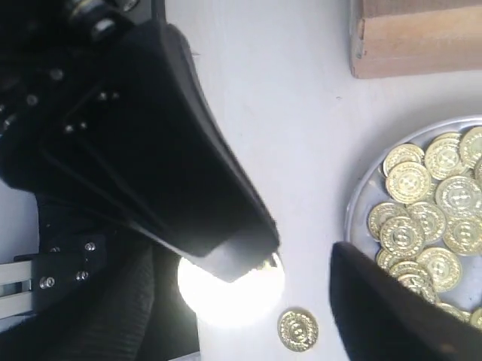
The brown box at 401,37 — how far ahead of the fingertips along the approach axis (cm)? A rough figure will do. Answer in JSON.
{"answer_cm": 17}
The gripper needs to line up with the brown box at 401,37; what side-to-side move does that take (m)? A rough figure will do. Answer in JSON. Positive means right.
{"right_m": 0.11}
